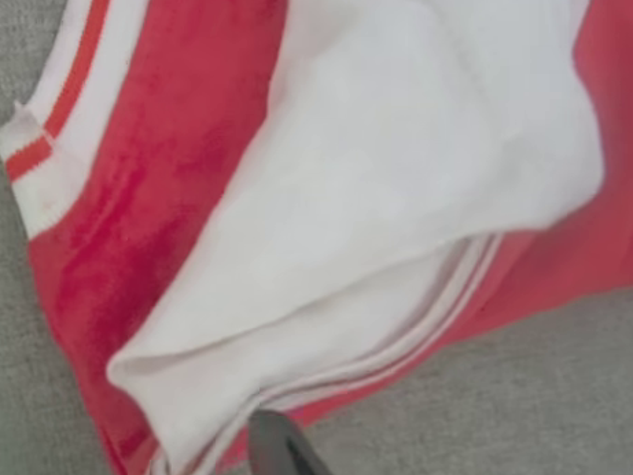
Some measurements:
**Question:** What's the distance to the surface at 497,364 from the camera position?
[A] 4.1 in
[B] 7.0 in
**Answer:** B

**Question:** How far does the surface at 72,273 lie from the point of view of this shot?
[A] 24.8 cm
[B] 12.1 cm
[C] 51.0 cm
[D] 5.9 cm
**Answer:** B

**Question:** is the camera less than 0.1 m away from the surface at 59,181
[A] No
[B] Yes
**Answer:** A

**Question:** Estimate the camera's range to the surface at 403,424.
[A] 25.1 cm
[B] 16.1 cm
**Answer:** B

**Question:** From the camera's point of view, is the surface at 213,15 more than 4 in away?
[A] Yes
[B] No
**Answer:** A

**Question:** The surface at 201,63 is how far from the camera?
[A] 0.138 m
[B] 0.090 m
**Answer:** A

